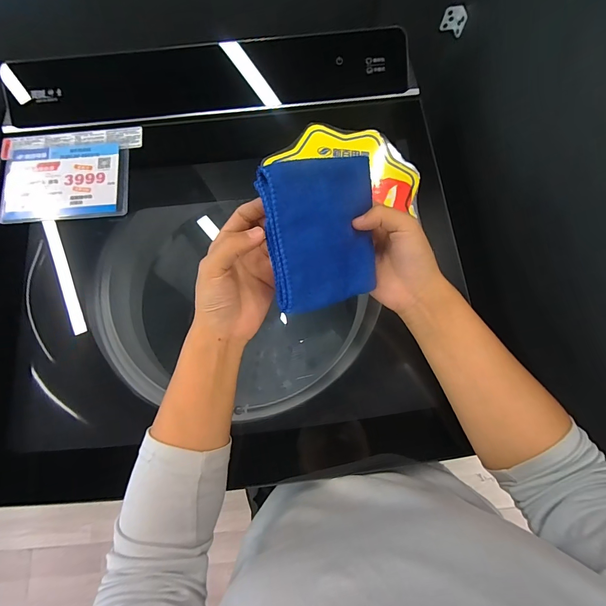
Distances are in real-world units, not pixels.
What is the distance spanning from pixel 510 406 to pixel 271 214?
0.266 metres

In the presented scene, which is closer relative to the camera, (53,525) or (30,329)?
(30,329)

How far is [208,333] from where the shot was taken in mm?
287

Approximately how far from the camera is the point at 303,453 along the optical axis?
66.6 centimetres

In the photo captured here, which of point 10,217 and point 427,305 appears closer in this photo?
point 427,305

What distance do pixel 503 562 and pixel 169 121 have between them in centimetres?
57.5

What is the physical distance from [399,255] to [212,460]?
253 mm

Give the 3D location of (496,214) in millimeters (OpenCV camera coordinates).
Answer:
(288, -131, 494)

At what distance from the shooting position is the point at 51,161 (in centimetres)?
42.4

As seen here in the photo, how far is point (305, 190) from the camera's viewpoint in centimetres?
27.5

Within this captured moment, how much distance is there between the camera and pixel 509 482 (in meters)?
0.308

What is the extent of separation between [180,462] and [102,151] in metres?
0.402

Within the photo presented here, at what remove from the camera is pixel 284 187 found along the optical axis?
0.263m

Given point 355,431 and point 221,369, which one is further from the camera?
point 355,431

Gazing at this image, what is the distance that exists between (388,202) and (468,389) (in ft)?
0.781

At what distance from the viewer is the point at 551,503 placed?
27.6 centimetres

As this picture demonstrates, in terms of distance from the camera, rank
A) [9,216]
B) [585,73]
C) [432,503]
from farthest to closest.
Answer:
[9,216]
[585,73]
[432,503]

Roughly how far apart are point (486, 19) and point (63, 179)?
0.647m

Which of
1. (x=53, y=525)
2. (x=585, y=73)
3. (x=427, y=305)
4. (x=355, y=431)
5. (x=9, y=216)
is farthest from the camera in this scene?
(x=53, y=525)

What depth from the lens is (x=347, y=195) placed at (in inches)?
11.81

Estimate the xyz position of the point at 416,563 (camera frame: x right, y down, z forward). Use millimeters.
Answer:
(70, 162, 203)

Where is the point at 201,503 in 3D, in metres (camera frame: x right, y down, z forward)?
(-0.091, 0.179, 0.288)

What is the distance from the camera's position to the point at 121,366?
49.5 centimetres
